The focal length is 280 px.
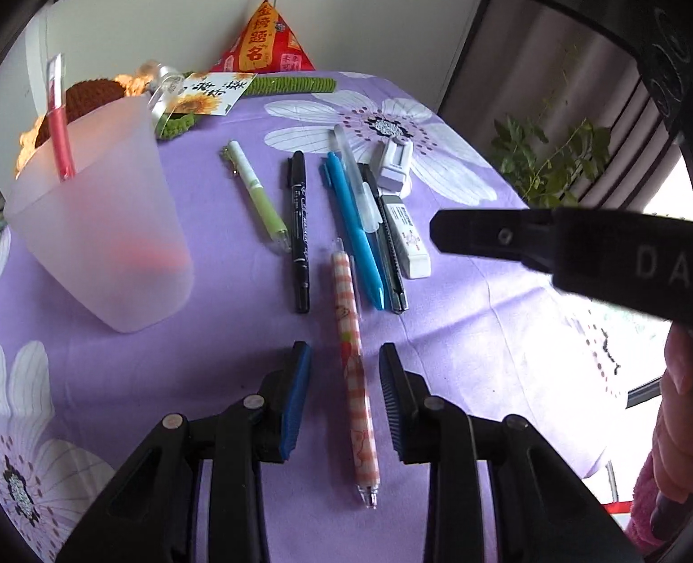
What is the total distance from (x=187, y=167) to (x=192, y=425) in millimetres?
200

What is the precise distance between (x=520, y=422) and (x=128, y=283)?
0.509 feet

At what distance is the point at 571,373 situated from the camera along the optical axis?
0.145 meters

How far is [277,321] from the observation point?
135 mm

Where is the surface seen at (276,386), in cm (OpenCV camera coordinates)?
(-2.5, 3.7, 9.0)

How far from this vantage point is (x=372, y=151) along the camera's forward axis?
0.237 metres

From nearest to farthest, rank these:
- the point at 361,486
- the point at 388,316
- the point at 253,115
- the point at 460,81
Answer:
the point at 361,486, the point at 388,316, the point at 253,115, the point at 460,81

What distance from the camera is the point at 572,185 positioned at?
0.481 meters

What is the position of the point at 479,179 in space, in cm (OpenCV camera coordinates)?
(13.9, -10.7, 25.0)

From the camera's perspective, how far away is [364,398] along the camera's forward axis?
0.380ft

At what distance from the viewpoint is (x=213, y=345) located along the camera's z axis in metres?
0.122

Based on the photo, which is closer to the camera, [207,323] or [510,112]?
[207,323]

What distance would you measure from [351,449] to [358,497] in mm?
25

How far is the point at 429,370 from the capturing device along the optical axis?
135 millimetres

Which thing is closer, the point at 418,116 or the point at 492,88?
the point at 418,116

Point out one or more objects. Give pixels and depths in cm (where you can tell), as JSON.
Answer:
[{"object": "red pen", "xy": [59, 123]}, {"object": "white correction tape", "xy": [395, 164], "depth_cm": 20.8}, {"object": "pink checked pen", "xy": [353, 361], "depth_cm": 12.4}, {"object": "frosted plastic cup", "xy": [97, 230]}]

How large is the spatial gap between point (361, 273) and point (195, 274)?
0.095 meters

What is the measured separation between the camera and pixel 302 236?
157 millimetres
